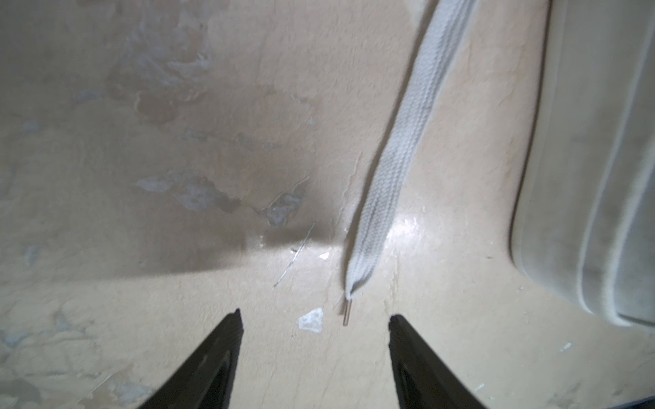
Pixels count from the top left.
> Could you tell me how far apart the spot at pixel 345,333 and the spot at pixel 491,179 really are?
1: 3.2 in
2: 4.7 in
2
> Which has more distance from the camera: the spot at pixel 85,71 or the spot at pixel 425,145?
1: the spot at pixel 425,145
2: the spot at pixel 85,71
1
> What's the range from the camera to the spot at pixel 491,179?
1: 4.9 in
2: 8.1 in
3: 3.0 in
1
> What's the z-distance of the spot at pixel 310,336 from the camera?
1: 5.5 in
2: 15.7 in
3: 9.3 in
1
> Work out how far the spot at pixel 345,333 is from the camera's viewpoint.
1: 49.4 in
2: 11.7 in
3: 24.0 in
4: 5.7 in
4
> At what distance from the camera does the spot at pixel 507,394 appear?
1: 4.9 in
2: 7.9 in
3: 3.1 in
2
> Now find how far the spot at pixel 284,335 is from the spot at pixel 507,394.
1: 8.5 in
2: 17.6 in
1
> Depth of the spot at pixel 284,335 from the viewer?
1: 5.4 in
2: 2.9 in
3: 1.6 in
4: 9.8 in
1
